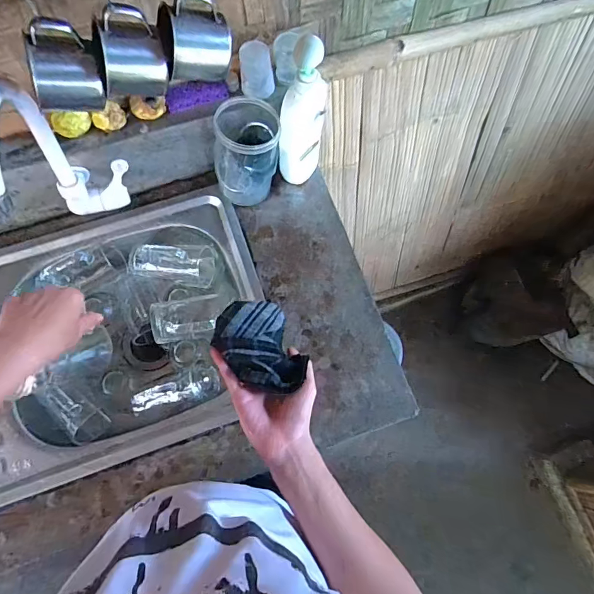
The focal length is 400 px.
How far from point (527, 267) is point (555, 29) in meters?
0.927

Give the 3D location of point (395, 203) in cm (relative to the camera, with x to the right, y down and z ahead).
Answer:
(25.3, -24.0, 104.3)

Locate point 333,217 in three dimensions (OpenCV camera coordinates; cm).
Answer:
(6.3, -13.8, 70.4)

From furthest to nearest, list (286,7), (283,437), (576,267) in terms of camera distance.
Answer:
(576,267) → (286,7) → (283,437)

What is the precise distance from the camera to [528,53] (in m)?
0.781

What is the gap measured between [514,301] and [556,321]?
14.0cm

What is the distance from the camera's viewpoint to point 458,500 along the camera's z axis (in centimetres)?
138.7

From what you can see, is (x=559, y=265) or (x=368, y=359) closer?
(x=368, y=359)

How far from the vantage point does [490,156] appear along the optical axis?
3.256ft

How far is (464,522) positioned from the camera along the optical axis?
1370 mm

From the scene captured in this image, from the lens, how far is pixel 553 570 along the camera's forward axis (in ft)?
4.052

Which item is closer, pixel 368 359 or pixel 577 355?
pixel 368 359

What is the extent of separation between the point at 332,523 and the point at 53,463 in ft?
1.349

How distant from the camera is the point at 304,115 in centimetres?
59.4

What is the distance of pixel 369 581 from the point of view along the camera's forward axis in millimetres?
416

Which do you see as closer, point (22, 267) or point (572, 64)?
point (22, 267)

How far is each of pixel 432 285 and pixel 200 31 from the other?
1261mm

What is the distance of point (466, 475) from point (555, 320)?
60.1cm

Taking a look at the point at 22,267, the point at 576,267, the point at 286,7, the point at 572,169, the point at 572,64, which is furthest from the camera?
the point at 576,267

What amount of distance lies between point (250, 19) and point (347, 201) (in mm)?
470

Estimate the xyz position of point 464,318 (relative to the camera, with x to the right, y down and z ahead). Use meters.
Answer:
(0.622, 0.081, 1.505)

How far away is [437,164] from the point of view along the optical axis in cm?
96.6

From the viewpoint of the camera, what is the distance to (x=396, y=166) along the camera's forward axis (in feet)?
3.070
